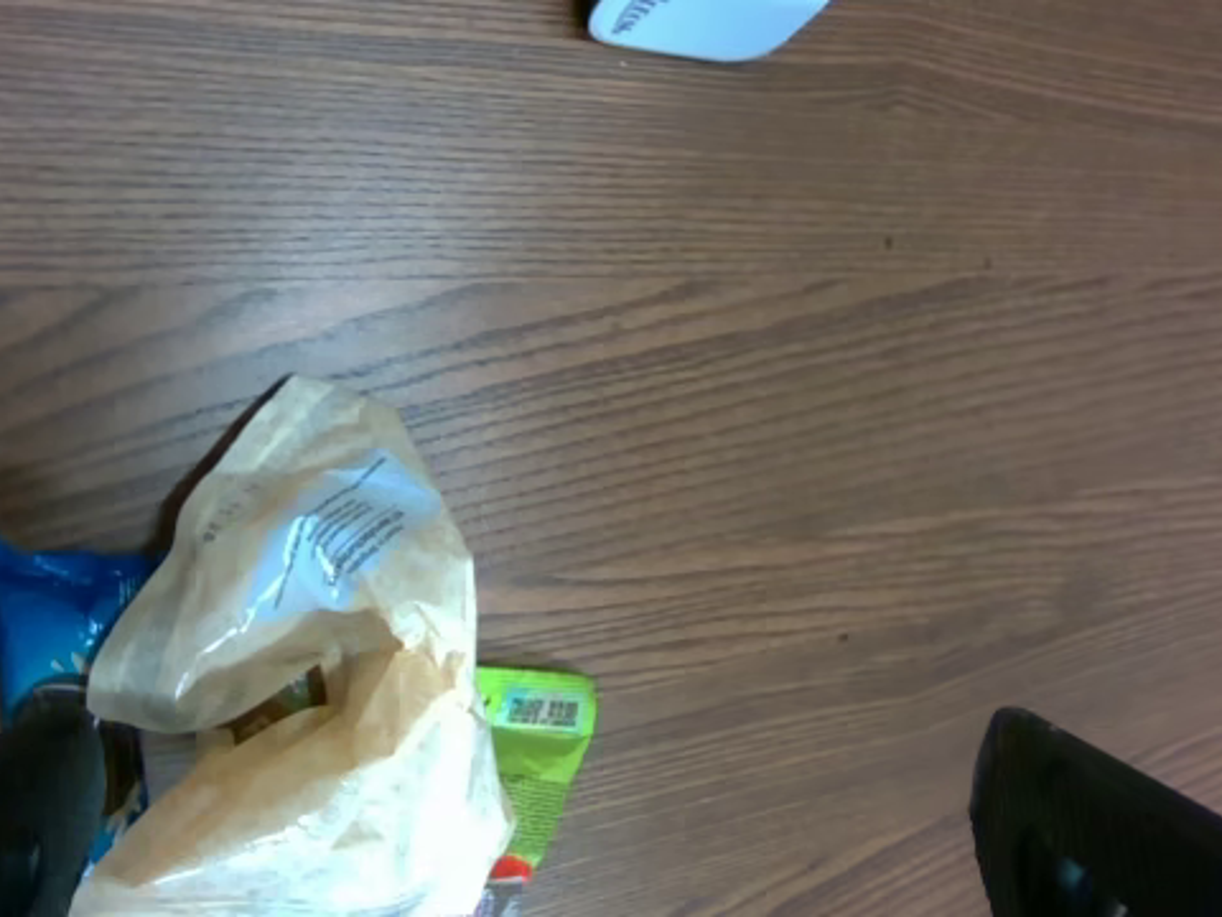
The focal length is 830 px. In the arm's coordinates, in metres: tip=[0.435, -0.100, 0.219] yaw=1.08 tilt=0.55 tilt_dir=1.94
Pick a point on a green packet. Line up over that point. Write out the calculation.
Green packet: pixel (540, 701)
Where the gripper would land: (319, 550)
Error right in the image: about 0.096 m
Error up in the image: about -0.075 m
Image right, in the arm's axes = (cos(yaw), sin(yaw)) = (cos(1.08), sin(1.08)) = (0.471, 0.882)
Image up, in the arm's axes = (-sin(yaw), cos(yaw)) = (-0.882, 0.471)
Move = error right * image right + error up * image up = 0.096 * (0.471, 0.882) + (-0.075) * (-0.882, 0.471) = (0.111, 0.049) m
New position = tip + move = (0.435, -0.100) + (0.111, 0.049) = (0.546, -0.051) m
Distance to move = sqrt(0.111^2 + 0.049^2) = 0.121 m
Lined up already (within 0.02 m)? 0.121 >= 0.02, so no
